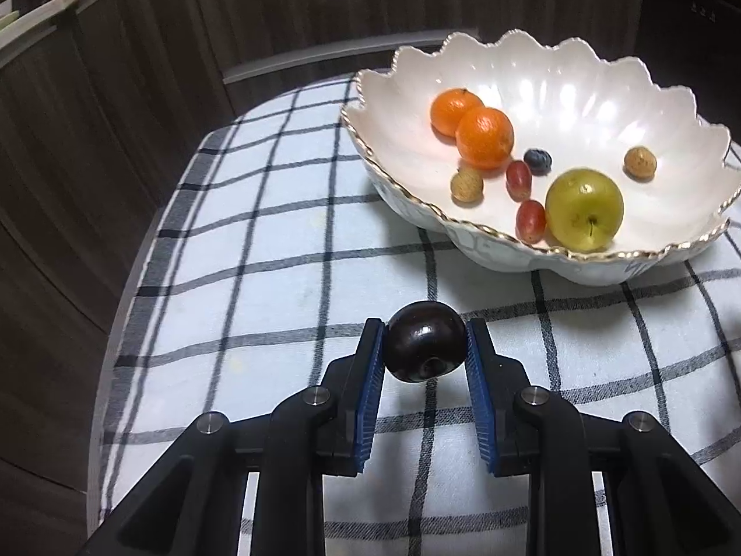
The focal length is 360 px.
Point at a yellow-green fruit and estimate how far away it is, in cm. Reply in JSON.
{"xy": [582, 200], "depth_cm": 18.0}
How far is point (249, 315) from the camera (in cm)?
19.1
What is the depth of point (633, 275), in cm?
14.2
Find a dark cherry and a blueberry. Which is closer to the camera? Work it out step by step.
Dark cherry: pixel (427, 336), depth ≈ 10.6 cm
Blueberry: pixel (537, 157), depth ≈ 24.5 cm
Comparison: 10.6 < 24.5
Closer to the camera: dark cherry
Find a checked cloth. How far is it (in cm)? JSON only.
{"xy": [274, 252], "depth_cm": 22.2}
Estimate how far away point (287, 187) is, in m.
0.266
